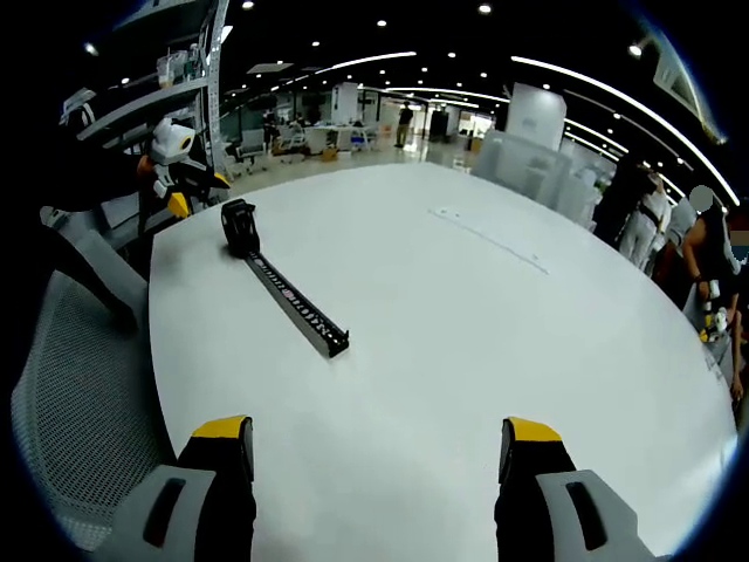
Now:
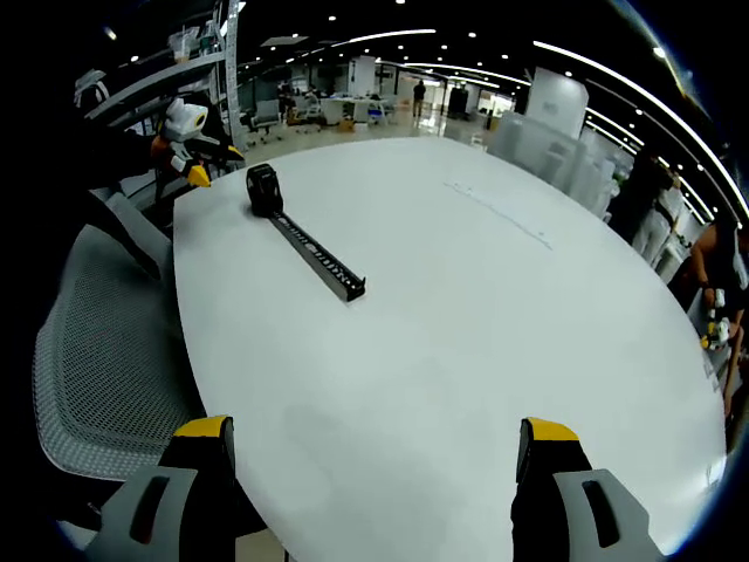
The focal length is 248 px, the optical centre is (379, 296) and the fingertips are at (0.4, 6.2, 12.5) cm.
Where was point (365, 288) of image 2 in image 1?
[348, 341]
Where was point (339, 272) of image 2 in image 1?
[320, 323]
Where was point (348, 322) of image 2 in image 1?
[331, 379]
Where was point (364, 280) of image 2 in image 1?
[347, 333]
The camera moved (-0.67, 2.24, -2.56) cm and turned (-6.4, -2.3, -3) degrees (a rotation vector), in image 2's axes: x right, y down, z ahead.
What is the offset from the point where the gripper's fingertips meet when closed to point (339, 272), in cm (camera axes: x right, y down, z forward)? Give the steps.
Same point in image 1: (320, 323)
Lens distortion: small
Corrected for the turn = (320, 323) rotated by (6.4, 2.3, 3) degrees = (330, 292)
Disparity in y = 292 - 272 = 20 px
Pixels from centre = 292 - 296 = -4 px
Depth = (focal length * move down - pixels from centre * move ahead) / disparity = (248 * 2.24 - (-4) * (-2.56)) / 20 = (555.52 - 10.24) / 20 = 545.28 / 20 = 27.3 cm
Right of the camera = (x - centre x) * depth / focal length = (339 - 379) * 27.3 / 248 = -4.4 cm
Down from the camera = (y - centre y) * depth / focal length = (272 - 296) * 27.3 / 248 = -2.6 cm
From the fingertips = (right, down, depth) - fingertips = (-4.4, -2.6, 27.3) - (0.4, 6.2, 12.5) = (-4.8, -8.8, 14.8) cm
Between the fingers? no
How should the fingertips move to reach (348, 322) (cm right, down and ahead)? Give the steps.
Same point in image 1: (331, 379)
Lens distortion: too large to triangulate
Depth: about 24.7 cm
Right of the camera = (x - centre x) * depth / focal length = (348 - 379) * 24.7 / 248 = -3.1 cm
Down from the camera = (y - centre y) * depth / focal length = (322 - 296) * 24.7 / 248 = 2.6 cm
From the fingertips = (right, down, depth) - fingertips = (-3.1, 2.6, 24.7) - (0.4, 6.2, 12.5) = (-3.5, -3.6, 12.2) cm
Between the fingers? no
